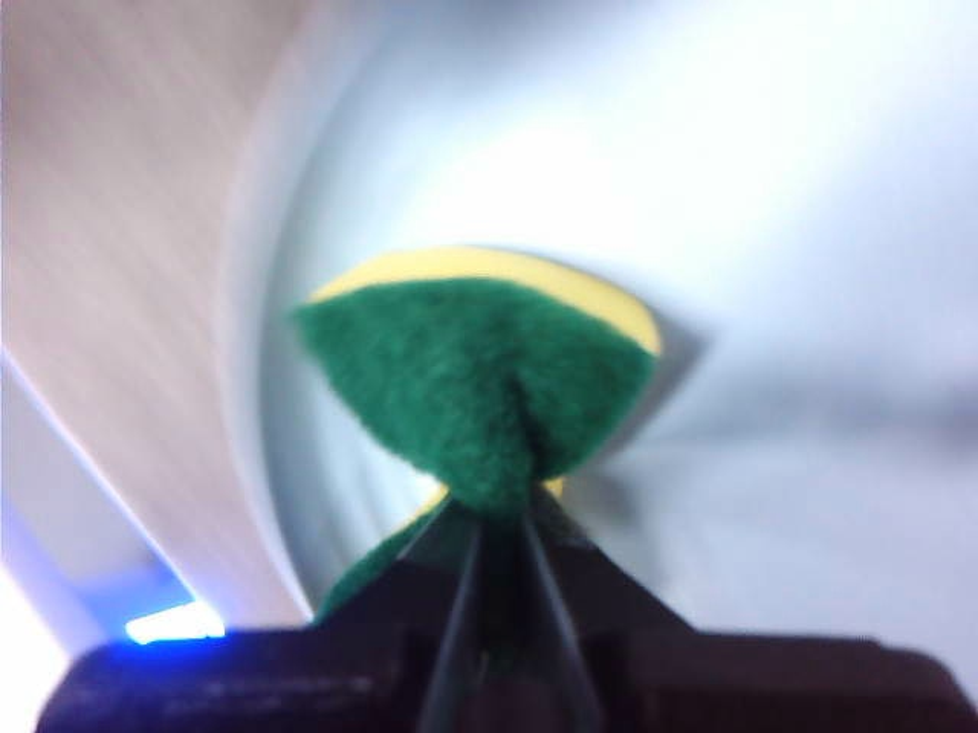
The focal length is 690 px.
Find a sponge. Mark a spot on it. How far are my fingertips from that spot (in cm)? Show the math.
Where the fingertips would meet: at (500, 497), depth ≈ 13.4 cm
Sponge: at (491, 365), depth ≈ 15.4 cm
Ahead = object depth - fingertip depth = 15.4 - 13.4 = 2.0 cm
Right of the fingertips ≈ -0.2 cm
Down from the fingertips ≈ -2.6 cm
Total distance = √(ahead² + right² + down²) = √(2.0² + (-0.2)² + (-2.6)²) = 3.3 cm
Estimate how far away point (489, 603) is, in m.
0.118
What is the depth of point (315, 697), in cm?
5.3
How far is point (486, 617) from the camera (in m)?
0.116
